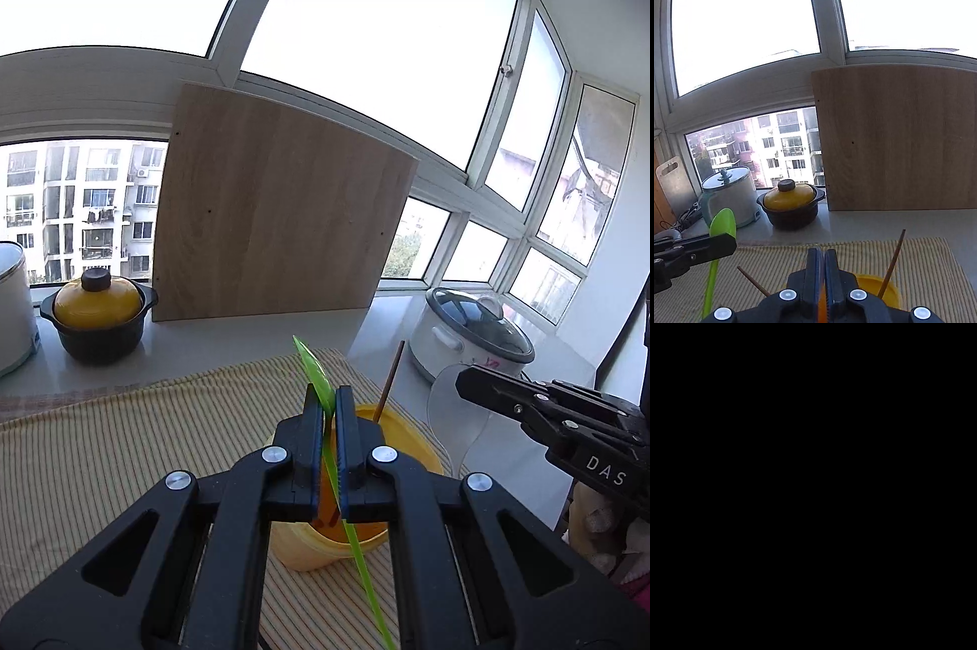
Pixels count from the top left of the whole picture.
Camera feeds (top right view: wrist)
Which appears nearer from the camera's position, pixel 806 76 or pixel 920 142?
pixel 920 142

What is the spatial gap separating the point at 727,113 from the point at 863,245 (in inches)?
22.51

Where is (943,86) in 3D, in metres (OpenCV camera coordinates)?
(0.326, -0.211, 0.445)

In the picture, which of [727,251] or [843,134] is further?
[843,134]

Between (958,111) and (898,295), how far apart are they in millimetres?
490

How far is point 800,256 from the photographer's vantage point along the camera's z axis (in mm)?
442

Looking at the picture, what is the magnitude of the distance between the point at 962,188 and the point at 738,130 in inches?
30.26

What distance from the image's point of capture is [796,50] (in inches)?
22.01

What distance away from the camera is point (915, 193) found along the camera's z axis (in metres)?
0.543

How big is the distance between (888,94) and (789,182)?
35.1cm

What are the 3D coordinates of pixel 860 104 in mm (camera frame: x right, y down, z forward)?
(113, -151, 514)

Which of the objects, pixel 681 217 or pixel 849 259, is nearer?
pixel 849 259

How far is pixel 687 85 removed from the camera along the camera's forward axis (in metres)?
0.661

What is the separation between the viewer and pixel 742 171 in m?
0.638

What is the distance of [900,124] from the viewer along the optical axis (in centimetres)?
50.3

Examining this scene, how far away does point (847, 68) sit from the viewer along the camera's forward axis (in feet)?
1.627

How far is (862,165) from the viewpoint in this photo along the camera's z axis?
559 millimetres
